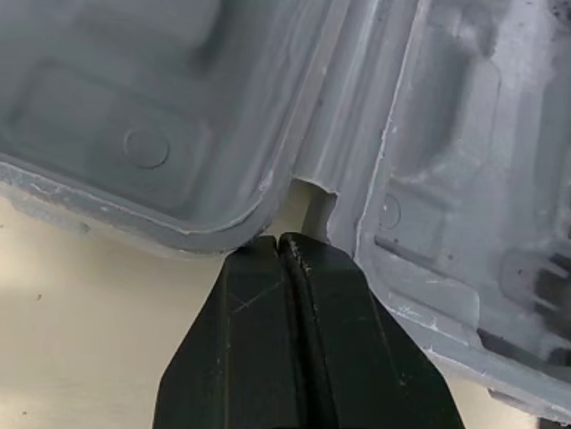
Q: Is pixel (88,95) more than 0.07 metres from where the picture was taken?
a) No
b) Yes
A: b
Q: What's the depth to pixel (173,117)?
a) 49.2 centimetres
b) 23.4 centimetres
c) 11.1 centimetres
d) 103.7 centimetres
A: c
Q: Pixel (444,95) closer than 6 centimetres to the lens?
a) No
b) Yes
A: a
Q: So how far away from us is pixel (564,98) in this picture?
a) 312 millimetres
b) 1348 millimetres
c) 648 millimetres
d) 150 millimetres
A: d
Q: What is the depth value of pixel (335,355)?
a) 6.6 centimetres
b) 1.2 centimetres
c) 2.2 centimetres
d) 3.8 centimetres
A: a
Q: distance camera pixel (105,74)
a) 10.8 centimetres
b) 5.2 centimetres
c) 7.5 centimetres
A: a
